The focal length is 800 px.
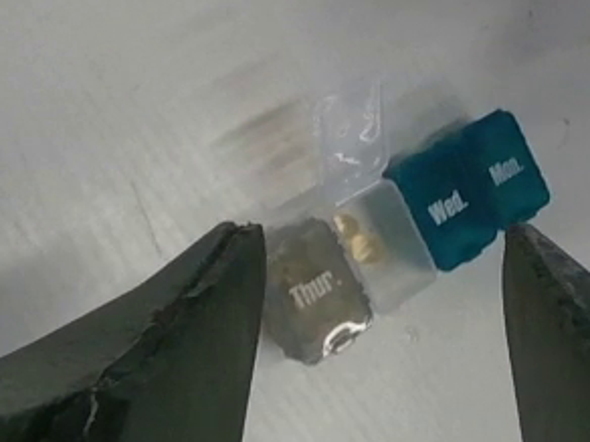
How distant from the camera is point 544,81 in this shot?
319mm

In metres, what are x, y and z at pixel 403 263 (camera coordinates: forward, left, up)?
(0.277, -0.038, -0.015)

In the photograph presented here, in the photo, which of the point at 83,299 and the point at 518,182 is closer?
the point at 83,299

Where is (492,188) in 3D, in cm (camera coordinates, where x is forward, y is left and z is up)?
(27.4, -6.9, 1.1)

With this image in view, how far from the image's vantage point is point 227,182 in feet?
0.852

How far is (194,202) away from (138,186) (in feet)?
0.060

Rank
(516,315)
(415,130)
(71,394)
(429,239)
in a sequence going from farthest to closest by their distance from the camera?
1. (415,130)
2. (429,239)
3. (516,315)
4. (71,394)

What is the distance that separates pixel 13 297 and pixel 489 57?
0.636 ft

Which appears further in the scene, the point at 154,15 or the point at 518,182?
the point at 518,182

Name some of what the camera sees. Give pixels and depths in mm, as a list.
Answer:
- small boxes (481, 186): 273 mm

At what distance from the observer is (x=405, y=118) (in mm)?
289

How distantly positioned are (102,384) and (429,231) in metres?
0.196

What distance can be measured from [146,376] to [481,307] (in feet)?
0.756

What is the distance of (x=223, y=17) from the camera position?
0.864ft

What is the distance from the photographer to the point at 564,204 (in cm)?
31.7

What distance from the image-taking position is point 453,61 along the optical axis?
30.1 centimetres

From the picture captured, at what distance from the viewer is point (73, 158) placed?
0.241 metres

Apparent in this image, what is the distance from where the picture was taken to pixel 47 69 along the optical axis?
24.0 cm
